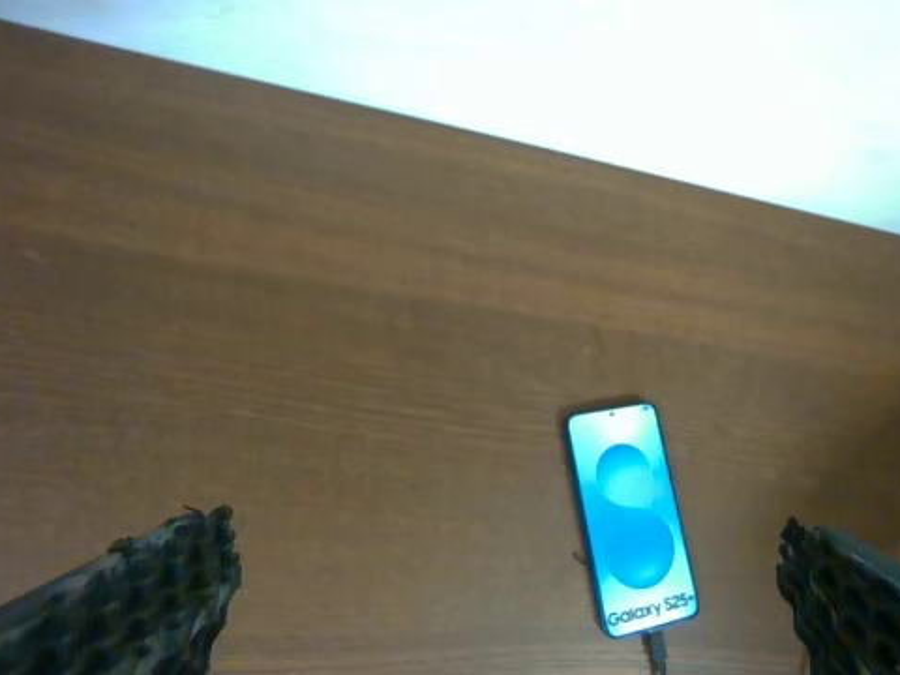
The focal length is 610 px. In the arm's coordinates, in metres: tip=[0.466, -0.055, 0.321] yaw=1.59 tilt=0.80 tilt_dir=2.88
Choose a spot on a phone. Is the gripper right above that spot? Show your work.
Phone: at (642, 572)
Where the gripper would land: (378, 532)
Gap right in the picture ≈ 0.187 m
Gap up in the picture ≈ -0.027 m
Picture right, in the arm's axes = (cos(yaw), sin(yaw)) = (cos(1.59), sin(1.59)) = (-0.019, 1.000)
Picture up, in the arm's axes = (-sin(yaw), cos(yaw)) = (-1.000, -0.019)
Move = gap right × picture right + gap up × picture up = 0.187 × (-0.019, 1.000) + (-0.027) × (-1.000, -0.019) = (0.023, 0.188) m
New position = tip + move = (0.466, -0.055) + (0.023, 0.188) = (0.489, 0.133) m
Length of the move = √(0.023² + 0.188²) = 0.189 m
Lined up (within 0.02 m)? 0.189 ≥ 0.02, so no
